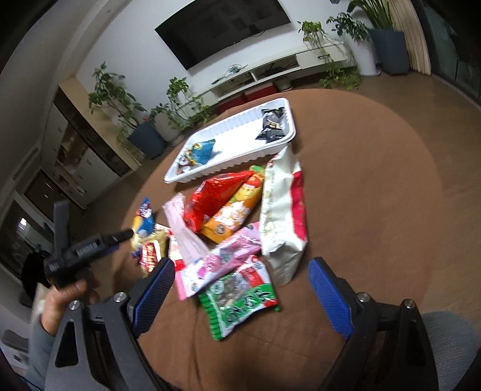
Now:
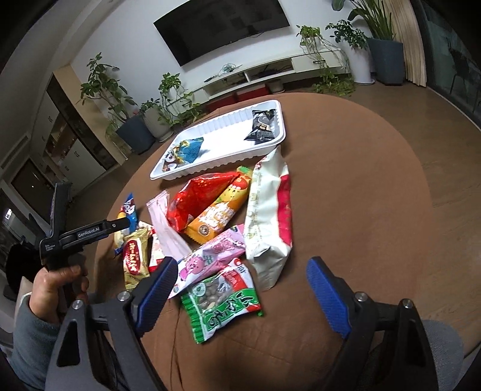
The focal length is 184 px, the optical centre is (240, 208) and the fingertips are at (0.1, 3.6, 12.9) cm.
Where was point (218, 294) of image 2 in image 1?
[236, 291]
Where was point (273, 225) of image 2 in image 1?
[287, 221]
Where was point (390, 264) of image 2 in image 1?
[401, 259]
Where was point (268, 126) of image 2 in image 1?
[278, 124]
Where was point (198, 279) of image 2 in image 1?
[216, 277]
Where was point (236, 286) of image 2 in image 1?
[253, 282]
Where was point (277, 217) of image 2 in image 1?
[291, 213]
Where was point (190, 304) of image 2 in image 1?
[208, 302]
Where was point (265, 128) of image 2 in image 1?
[275, 126]
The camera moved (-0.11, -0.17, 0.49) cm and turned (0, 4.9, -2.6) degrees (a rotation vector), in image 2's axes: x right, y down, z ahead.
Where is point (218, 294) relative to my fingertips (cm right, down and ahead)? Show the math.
Match in image 1: (236, 291)
Lens distortion: small
With the camera's turn undone = (236, 291) rotated by (0, -4.9, 2.6) degrees = (216, 291)
Shift in y = 291 - 294 = -3 px, too small to triangulate
Depth ≈ 17.0 cm
Right of the camera ≈ -2.3 cm
Down from the camera ≈ 8.7 cm
From the fingertips = (right, down, depth) - fingertips = (-2.3, 8.7, 17.0) - (0.1, 3.6, 12.9) = (-2.4, 5.1, 4.1) cm
Between the fingers? no
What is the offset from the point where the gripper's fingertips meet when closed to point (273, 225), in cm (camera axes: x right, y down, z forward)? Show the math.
Match in image 1: (287, 221)
Lens distortion: small
With the camera's turn undone = (287, 221) rotated by (0, -4.9, 2.6) degrees = (270, 222)
Shift in x = 270 - 273 = -3 px, too small to triangulate
Depth ≈ 18.7 cm
Right of the camera = (x - centre x) · depth / focal length = (273 - 240) · 18.7 / 184 = 3.4 cm
Down from the camera = (y - centre y) · depth / focal length = (225 - 208) · 18.7 / 184 = 1.7 cm
From the fingertips = (right, down, depth) - fingertips = (3.4, 1.7, 18.7) - (0.1, 3.6, 12.9) = (3.3, -1.9, 5.8) cm
Between the fingers? no
